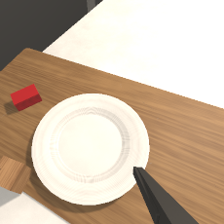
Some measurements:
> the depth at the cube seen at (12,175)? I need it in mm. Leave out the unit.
195
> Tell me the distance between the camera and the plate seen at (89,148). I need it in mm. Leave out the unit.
249
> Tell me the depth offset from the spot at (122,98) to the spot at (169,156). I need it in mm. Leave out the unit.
-51
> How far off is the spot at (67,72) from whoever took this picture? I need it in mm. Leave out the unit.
336
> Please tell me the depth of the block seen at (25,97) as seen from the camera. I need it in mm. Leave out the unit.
274
